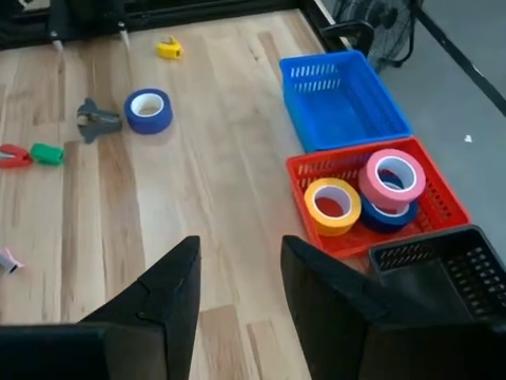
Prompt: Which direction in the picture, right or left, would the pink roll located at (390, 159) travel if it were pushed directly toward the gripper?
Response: Left

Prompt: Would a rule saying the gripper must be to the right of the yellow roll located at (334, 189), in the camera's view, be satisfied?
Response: No

